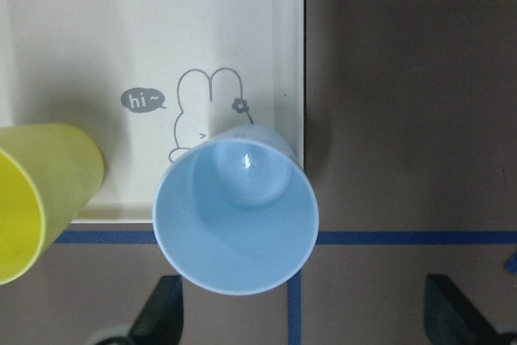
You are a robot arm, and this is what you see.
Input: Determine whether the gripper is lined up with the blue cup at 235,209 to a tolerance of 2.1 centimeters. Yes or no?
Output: no
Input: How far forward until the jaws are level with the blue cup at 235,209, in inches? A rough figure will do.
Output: 4
